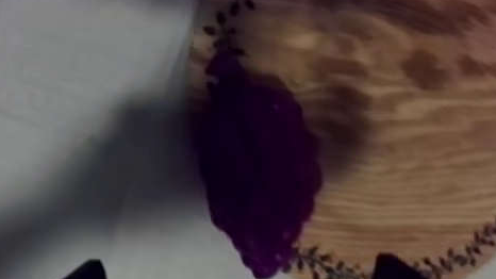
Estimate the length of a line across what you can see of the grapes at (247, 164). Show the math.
Actual span: about 6.4 cm
Edge pixels: (202, 173), (316, 152)
Span in pixels = sqrt((316 - 202)^2 + (173 - 152)^2) = 116 px
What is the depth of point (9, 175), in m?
0.234
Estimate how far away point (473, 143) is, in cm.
27.3
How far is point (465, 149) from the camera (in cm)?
27.4
